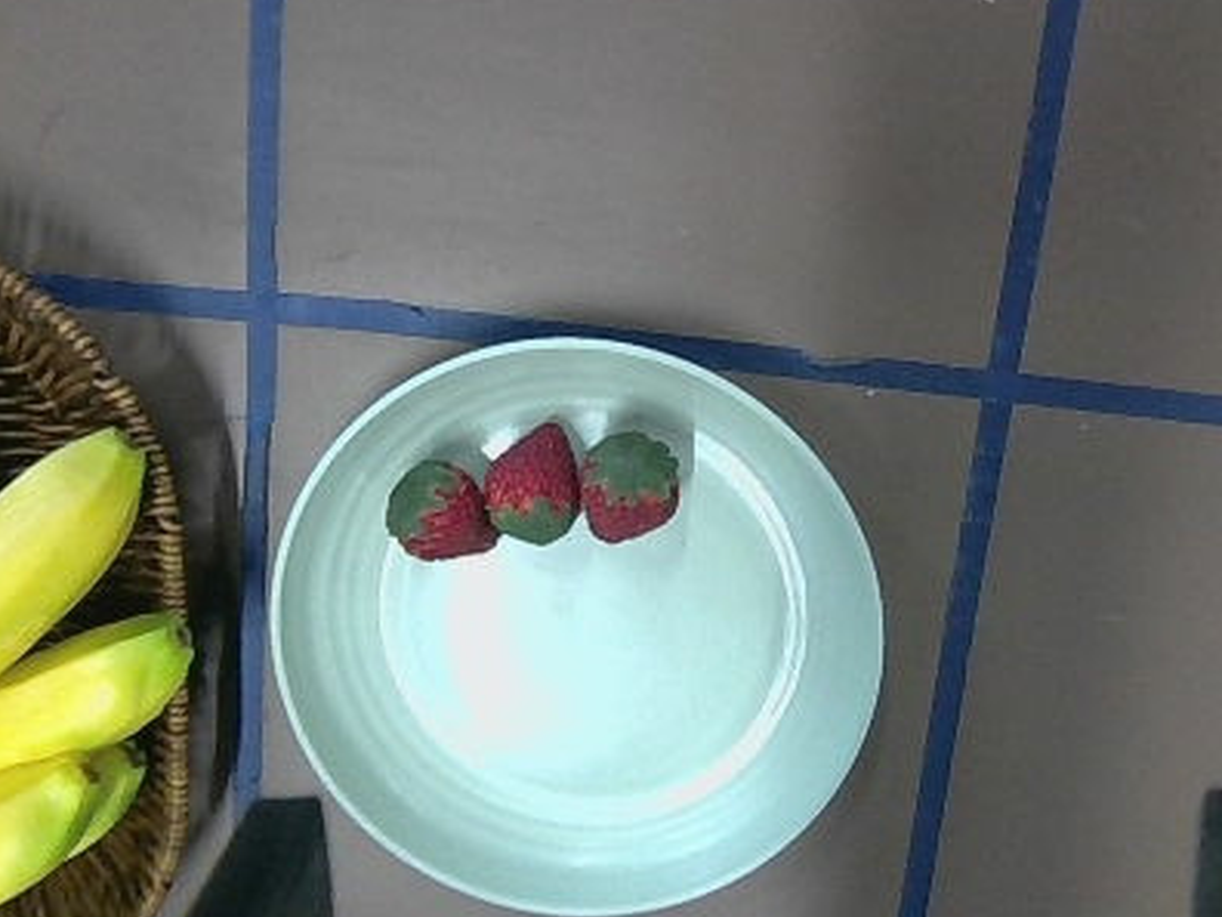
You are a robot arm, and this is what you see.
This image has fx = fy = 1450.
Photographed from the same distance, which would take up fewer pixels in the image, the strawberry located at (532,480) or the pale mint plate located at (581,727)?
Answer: the strawberry
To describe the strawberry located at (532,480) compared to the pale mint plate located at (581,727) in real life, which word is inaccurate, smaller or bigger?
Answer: bigger
